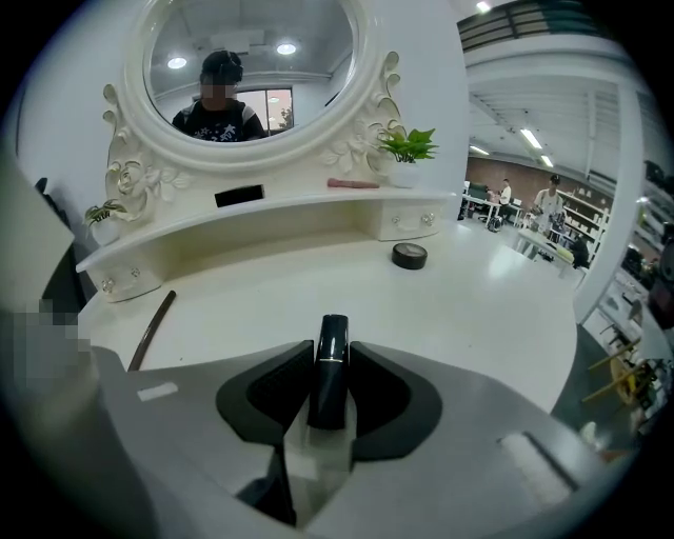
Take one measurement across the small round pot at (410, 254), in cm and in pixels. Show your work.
Actual span ≈ 4.7 cm
Edge pixels: (392, 256), (427, 256)
Apparent span = 427 - 392 = 35 px
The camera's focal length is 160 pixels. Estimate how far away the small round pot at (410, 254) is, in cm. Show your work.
Depth = focal length * actual span / apparent span = 160 * 4.7 / 35 = 21.5 cm
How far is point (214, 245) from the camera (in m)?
0.272
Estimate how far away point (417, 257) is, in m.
0.195
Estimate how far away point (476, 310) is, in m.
0.134
